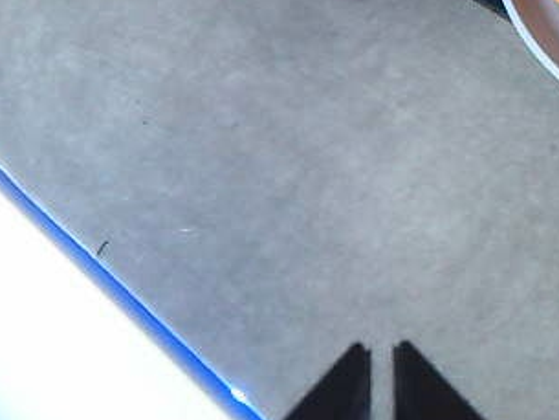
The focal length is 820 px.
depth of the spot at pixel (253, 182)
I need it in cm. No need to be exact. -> ~39 cm
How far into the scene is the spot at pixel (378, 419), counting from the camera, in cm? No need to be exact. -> ~34 cm
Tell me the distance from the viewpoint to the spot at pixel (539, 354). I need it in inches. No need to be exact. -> ~12 in
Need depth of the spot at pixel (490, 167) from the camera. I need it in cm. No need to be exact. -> ~33 cm
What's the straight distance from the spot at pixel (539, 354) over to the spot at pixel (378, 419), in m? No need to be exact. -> ~0.07 m
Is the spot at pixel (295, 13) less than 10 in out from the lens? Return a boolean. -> false
